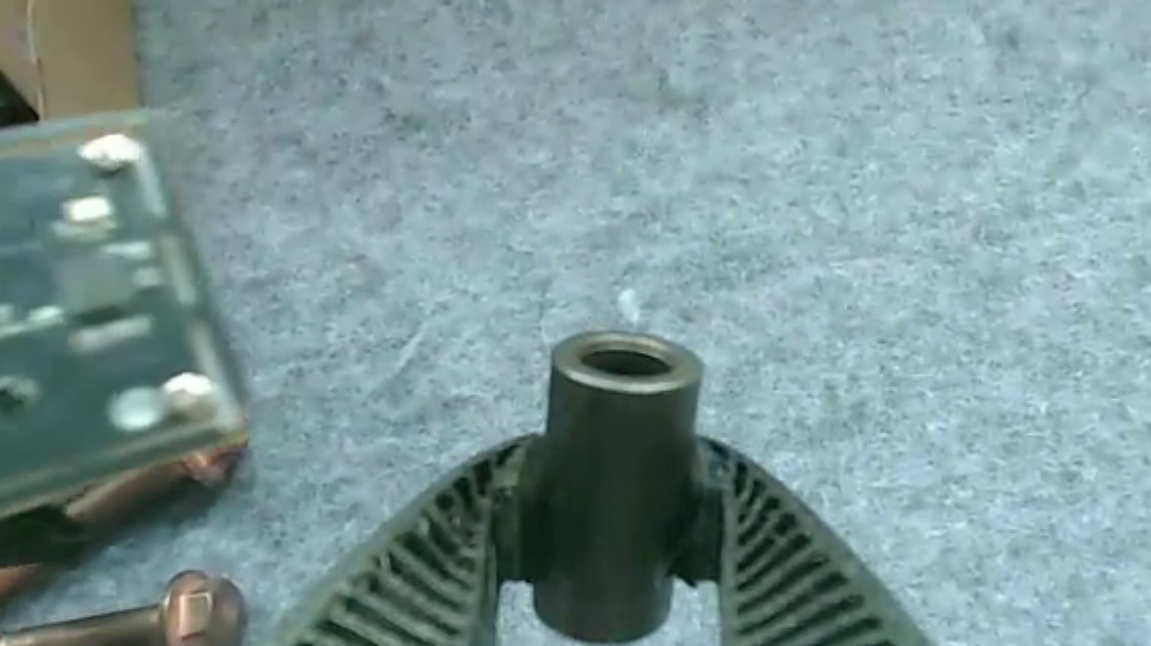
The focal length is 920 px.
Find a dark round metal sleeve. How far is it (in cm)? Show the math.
Position in the image: (610, 467)
Endpoints: (530, 483), (693, 493)
Size in pixels = √((693 − 530)² + (493 − 483)²) = 163 px
True size ≈ 2.0 cm
Depth = focal length × true size / size in pixels = 920 × 2.0 / 163 = 11.3 cm
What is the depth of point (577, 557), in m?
0.11
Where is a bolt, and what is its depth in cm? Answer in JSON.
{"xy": [193, 630], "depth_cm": 18.7}
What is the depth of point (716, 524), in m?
0.11
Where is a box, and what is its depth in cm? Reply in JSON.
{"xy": [60, 27], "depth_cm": 21.2}
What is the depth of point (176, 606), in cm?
18.8
